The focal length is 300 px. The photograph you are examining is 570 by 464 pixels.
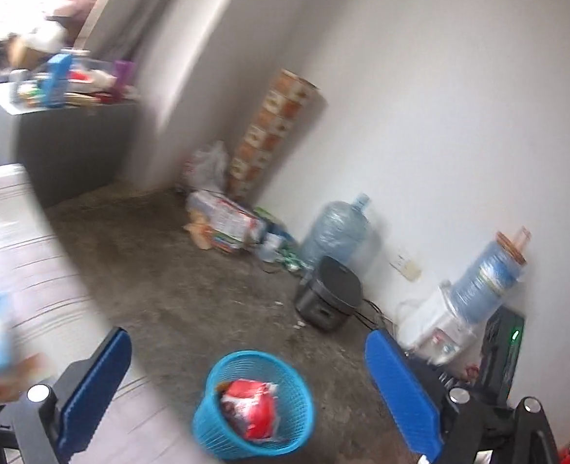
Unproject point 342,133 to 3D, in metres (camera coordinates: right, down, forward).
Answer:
(0.298, -0.490, 1.439)

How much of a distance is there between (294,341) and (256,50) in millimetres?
1300

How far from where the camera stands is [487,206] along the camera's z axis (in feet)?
4.13

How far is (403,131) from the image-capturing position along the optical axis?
1.33m

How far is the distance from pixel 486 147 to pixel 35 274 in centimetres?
165.9

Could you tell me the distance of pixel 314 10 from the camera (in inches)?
51.05

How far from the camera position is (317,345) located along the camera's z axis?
1.10 meters

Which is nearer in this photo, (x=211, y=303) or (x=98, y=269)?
(x=98, y=269)

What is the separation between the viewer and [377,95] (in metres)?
1.33

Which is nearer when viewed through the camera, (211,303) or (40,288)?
(40,288)

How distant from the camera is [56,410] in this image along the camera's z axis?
5.3 centimetres

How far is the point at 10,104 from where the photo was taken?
546 mm

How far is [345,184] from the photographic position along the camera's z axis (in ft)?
4.91

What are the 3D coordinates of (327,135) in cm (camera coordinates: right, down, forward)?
(22.5, -49.0, 146.9)

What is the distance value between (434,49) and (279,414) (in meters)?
1.63

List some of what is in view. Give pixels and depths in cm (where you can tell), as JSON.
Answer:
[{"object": "red-and-white wrapper", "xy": [253, 408], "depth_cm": 53.5}, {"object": "bare concrete floor", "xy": [167, 293], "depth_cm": 90.2}, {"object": "pale counter", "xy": [1, 244], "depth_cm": 20.9}, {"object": "big water jug", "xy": [335, 230]}]

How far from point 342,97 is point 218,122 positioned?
0.63 meters

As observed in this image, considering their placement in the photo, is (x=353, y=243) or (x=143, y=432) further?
(x=353, y=243)
